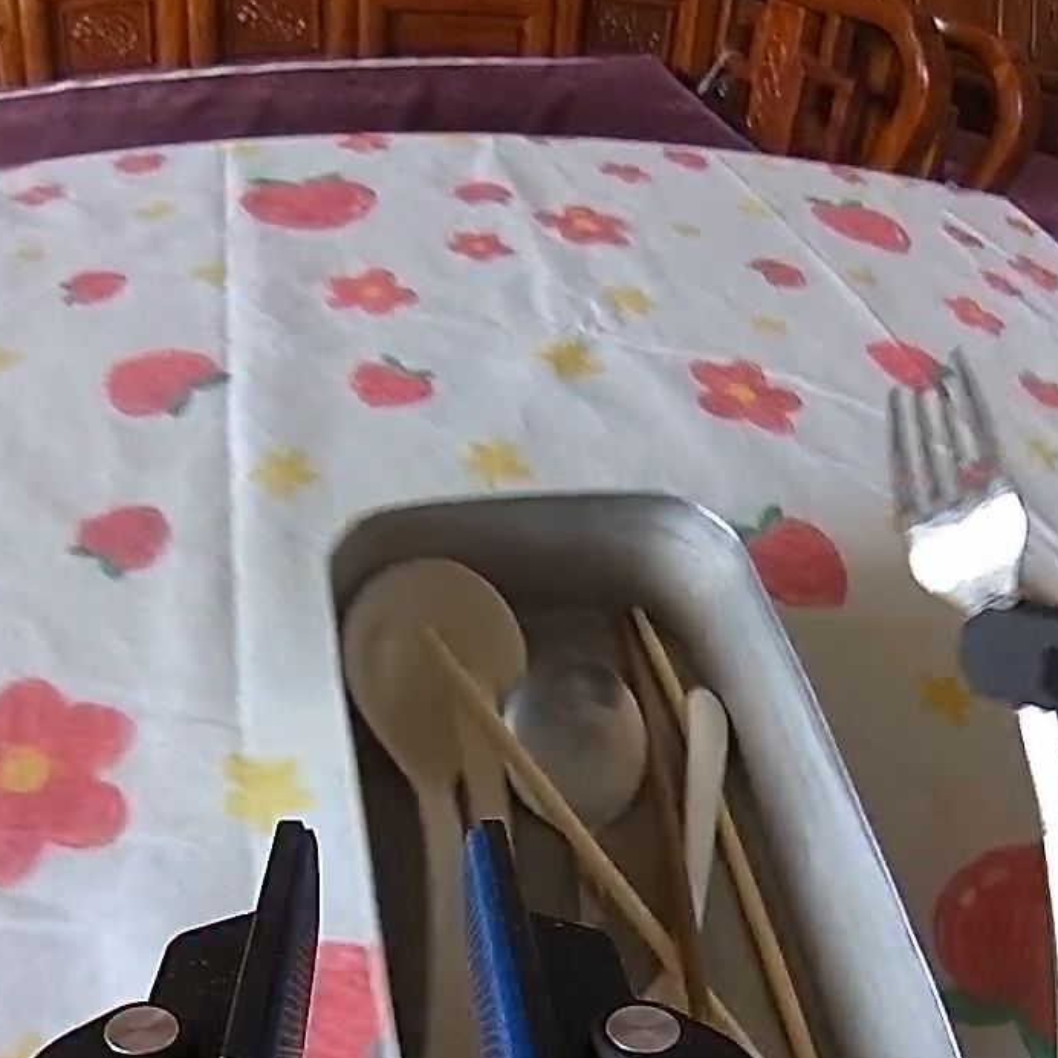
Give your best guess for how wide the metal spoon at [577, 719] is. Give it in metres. 0.033 metres
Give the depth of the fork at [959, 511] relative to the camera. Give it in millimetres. 161 millimetres
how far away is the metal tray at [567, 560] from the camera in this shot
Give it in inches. 11.4 inches
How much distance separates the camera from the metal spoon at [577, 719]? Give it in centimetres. 26.1 centimetres
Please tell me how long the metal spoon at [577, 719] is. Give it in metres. 0.049 metres
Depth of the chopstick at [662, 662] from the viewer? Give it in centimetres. 29.0 centimetres
